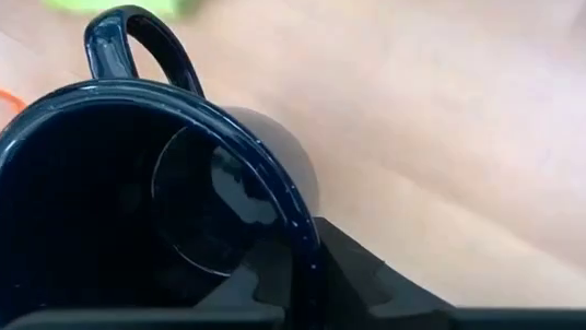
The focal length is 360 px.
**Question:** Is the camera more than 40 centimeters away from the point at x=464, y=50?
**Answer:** nope

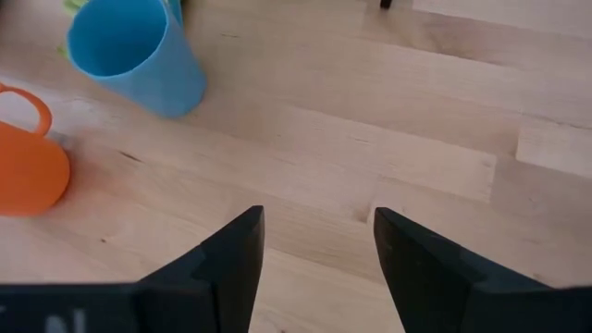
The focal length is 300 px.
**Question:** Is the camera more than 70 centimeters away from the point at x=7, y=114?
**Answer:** nope

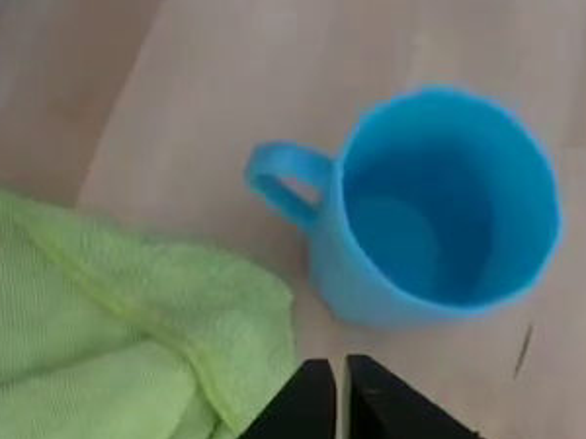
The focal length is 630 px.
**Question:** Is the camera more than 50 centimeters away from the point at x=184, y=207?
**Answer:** nope

